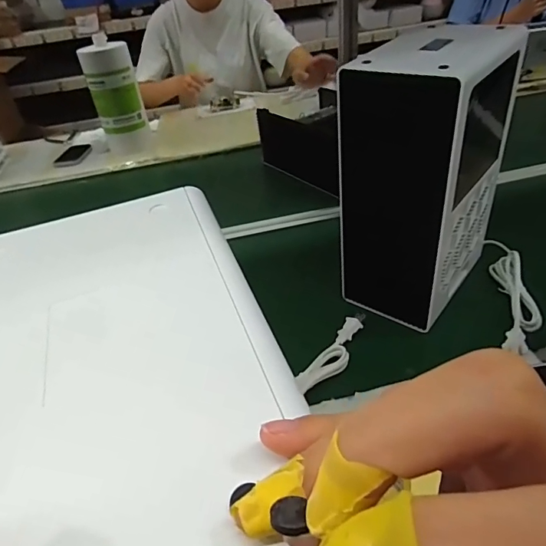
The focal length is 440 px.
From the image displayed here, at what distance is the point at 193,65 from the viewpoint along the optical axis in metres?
1.51

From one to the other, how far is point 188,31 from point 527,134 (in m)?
1.18

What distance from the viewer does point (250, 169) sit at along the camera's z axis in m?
1.20

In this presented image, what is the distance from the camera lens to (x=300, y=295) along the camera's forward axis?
28.88 inches

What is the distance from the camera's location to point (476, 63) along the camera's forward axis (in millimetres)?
444

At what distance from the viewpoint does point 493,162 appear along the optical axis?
0.59 meters

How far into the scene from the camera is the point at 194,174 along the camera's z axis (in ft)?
4.01

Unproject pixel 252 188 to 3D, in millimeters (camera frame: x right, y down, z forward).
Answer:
(-56, -235, 1225)

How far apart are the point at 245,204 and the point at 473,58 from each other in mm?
842

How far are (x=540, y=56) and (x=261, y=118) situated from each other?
90.8 cm

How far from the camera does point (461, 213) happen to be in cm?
55.6

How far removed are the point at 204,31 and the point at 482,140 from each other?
4.012 ft

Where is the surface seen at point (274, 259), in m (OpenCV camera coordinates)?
(0.002, -0.023, 0.773)

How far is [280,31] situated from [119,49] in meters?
0.57

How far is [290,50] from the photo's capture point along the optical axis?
1454 mm

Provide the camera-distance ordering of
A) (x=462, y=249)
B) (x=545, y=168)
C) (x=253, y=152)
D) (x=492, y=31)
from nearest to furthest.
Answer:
1. (x=492, y=31)
2. (x=462, y=249)
3. (x=545, y=168)
4. (x=253, y=152)

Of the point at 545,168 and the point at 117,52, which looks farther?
the point at 117,52

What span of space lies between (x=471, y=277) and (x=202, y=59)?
1.22 m

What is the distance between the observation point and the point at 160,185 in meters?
1.23

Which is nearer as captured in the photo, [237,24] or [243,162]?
[243,162]

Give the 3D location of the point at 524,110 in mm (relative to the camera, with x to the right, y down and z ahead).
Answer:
(833, -539, 1460)

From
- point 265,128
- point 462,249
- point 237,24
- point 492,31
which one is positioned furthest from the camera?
point 237,24

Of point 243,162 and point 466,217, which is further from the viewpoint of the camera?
point 243,162
